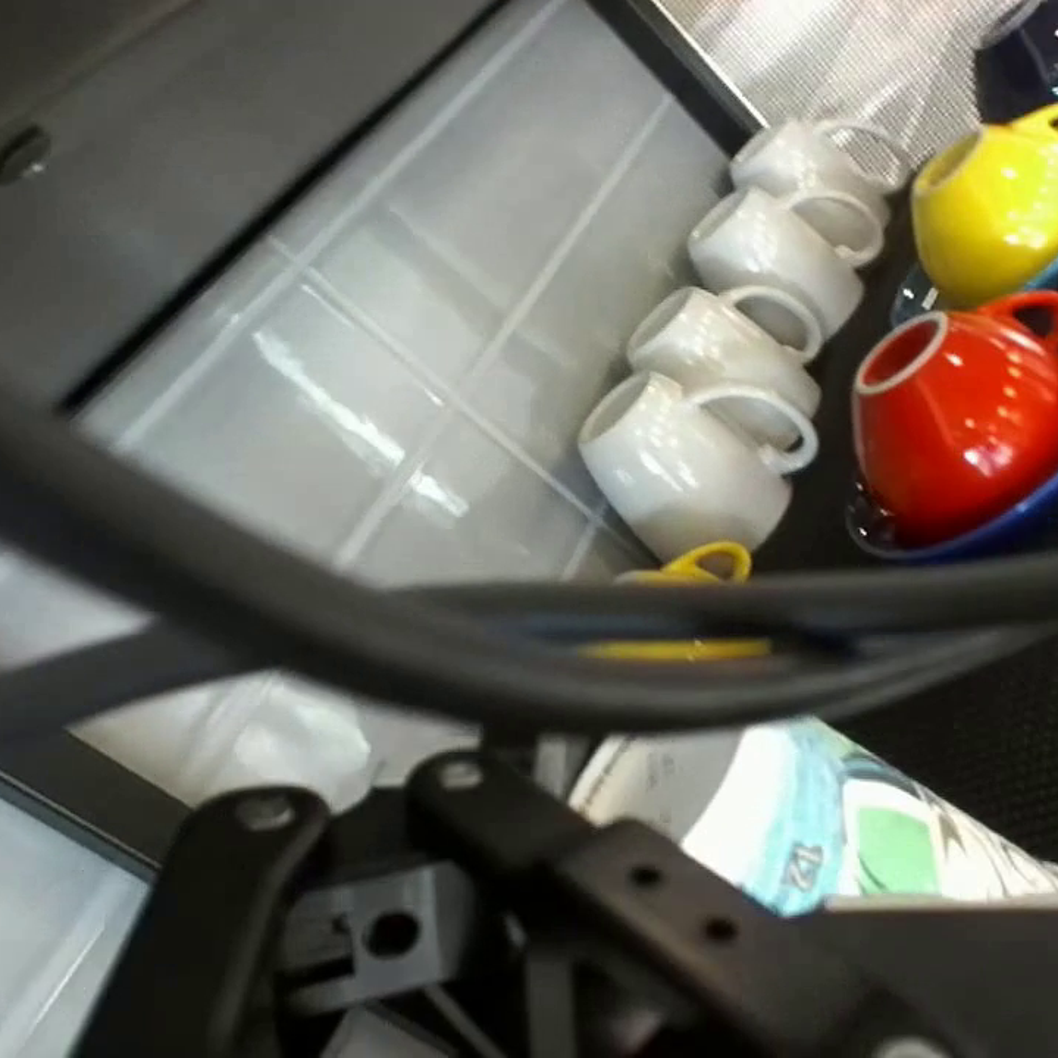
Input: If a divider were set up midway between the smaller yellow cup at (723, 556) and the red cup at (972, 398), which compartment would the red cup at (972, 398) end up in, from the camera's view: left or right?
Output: right
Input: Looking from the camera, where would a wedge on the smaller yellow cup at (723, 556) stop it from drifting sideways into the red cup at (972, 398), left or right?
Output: right
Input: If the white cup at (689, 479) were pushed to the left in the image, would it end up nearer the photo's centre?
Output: yes
